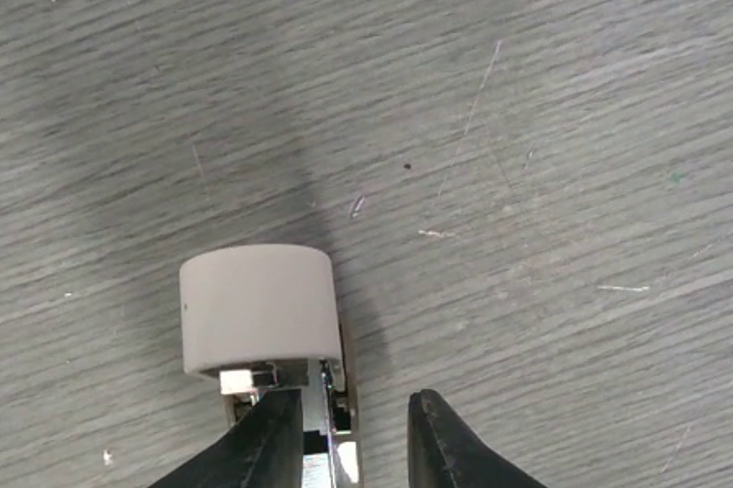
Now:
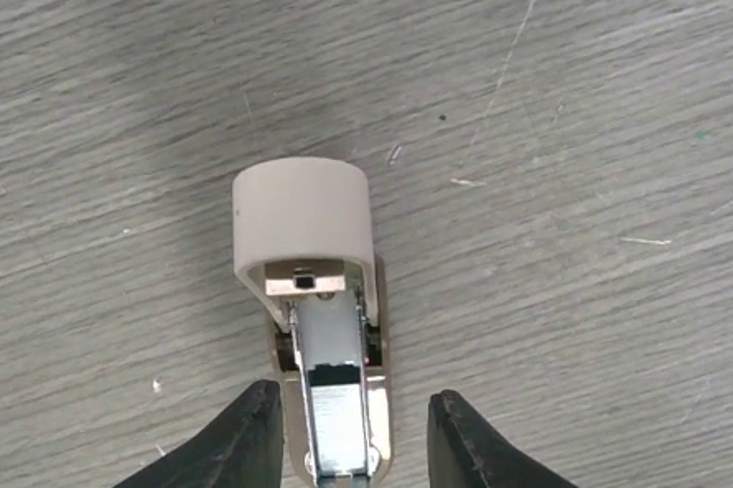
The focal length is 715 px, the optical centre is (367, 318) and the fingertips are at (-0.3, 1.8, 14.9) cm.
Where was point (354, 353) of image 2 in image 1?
[322, 425]
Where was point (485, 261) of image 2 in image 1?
[456, 314]
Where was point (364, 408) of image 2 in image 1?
[333, 479]
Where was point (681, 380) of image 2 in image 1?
[661, 428]
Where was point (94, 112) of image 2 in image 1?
[27, 169]
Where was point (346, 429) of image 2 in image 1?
out of view
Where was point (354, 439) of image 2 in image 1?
out of view
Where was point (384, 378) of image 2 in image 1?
[354, 442]
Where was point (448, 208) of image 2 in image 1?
[416, 261]
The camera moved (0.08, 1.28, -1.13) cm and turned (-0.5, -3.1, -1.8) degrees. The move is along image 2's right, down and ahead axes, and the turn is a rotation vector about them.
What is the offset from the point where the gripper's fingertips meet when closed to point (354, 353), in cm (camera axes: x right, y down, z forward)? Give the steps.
In image 1: (322, 425)
Lens distortion: small
With the camera's turn undone = (322, 425) rotated by (0.5, 3.1, 1.8) degrees = (358, 418)
Shift in y = 418 - 353 = 65 px
Pixels from centre = 418 - 318 = 100 px
Depth = (focal length * move down - pixels from centre * move ahead) / shift = (715 * 1.28 - 100 * (-1.13)) / 65 = (915.2 - (-113)) / 65 = 1028.2 / 65 = 15.8 cm
Right of the camera = (x - centre x) * depth / focal length = (354 - 367) * 15.8 / 715 = -0.3 cm
Down from the camera = (y - centre y) * depth / focal length = (353 - 318) * 15.8 / 715 = 0.8 cm
From the fingertips = (right, down, depth) - fingertips = (-0.3, 0.8, 15.8) - (-0.3, 1.8, 14.9) = (0.0, -1.0, 0.9) cm
Would closing now pinch that exact spot? maybe
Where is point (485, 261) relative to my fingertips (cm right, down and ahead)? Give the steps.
In image 1: (456, 314)
Lens distortion: small
With the camera's turn undone = (456, 314) rotated by (0.5, 3.1, 1.8) degrees = (496, 311)
Shift in y = 311 - 261 = 50 px
Pixels from centre = 311 - 318 = -7 px
Depth = (focal length * move down - pixels from centre * move ahead) / shift = (715 * 1.28 - (-7) * (-1.13)) / 50 = (915.2 - 7.91) / 50 = 907.29 / 50 = 18.1 cm
Right of the camera = (x - centre x) * depth / focal length = (485 - 367) * 18.1 / 715 = 3.0 cm
Down from the camera = (y - centre y) * depth / focal length = (261 - 318) * 18.1 / 715 = -1.4 cm
From the fingertips = (right, down, depth) - fingertips = (3.0, -1.4, 18.1) - (-0.3, 1.8, 14.9) = (3.3, -3.2, 3.2) cm
Would closing now pinch that exact spot? no
